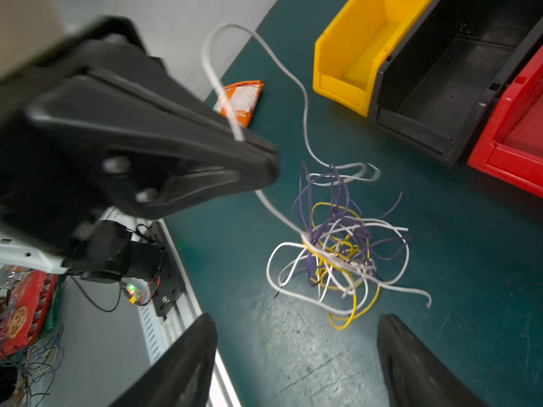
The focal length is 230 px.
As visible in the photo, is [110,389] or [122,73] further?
[110,389]

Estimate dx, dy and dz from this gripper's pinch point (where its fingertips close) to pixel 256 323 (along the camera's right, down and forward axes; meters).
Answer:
(-0.029, 0.111, 0.239)

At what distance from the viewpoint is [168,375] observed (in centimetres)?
6.8

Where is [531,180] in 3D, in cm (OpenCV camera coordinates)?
(24.1, -1.9, 18.7)

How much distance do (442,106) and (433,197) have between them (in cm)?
12.1

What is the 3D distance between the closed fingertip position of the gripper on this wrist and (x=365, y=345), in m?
0.207

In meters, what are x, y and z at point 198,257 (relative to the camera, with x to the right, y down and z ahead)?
(-0.134, 0.095, 0.451)

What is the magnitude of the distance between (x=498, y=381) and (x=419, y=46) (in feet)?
1.110

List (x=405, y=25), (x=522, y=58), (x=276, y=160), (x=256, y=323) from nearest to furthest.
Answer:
1. (x=276, y=160)
2. (x=522, y=58)
3. (x=405, y=25)
4. (x=256, y=323)

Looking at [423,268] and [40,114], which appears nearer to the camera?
[40,114]

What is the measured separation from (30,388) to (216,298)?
0.590 meters

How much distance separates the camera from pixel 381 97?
27.5 cm

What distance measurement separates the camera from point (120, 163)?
0.101 meters

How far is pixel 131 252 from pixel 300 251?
0.301 metres

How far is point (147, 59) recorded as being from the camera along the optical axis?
0.090 metres

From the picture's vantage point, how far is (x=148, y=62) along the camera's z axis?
3.53 inches

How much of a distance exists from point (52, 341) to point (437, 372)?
0.870 metres

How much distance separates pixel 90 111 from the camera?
8.2cm

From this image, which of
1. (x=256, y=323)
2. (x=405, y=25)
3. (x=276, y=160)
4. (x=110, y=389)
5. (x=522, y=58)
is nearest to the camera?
(x=276, y=160)

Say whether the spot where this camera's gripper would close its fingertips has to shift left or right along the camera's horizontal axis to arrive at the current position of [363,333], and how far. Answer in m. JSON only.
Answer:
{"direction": "right", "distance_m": 0.096}

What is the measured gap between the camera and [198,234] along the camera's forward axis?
1.554 feet

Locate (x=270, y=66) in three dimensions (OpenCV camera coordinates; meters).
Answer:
(0.001, -0.305, 0.541)

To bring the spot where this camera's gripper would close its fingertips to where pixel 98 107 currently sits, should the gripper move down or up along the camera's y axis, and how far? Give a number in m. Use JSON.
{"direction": "up", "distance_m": 0.079}

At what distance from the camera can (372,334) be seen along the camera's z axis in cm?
24.9

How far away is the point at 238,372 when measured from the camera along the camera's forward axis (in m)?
0.325

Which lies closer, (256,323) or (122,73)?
(122,73)
